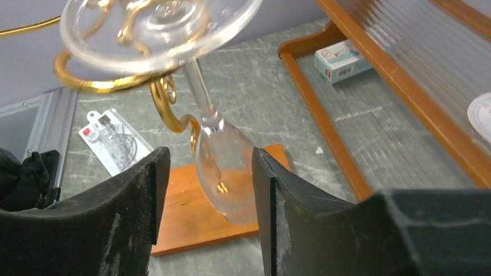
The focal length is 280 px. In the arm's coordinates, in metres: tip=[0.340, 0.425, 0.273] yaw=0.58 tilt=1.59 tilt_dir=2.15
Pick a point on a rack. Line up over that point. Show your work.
Rack: pixel (419, 33)
Spot straight below the gripper: (253, 272)
Offset right in the picture ≈ 0.230 m
Offset up in the picture ≈ 0.215 m
Picture right, in the arm's axes = (cos(yaw), sin(yaw)) = (cos(0.58), sin(0.58)) = (0.836, 0.548)
Picture up, in the arm's axes = (-sin(yaw), cos(yaw)) = (-0.548, 0.836)
Move = offset right × picture right + offset up × picture up = 0.230 × (0.836, 0.548) + 0.215 × (-0.548, 0.836) = (0.074, 0.306) m
Goal = tip + move = (0.340, 0.425) + (0.074, 0.306) = (0.414, 0.731) m
Length of the move = √(0.074² + 0.306²) = 0.315 m
Lined up before the move (within 0.02 m)? 0.315 ≥ 0.02, so no
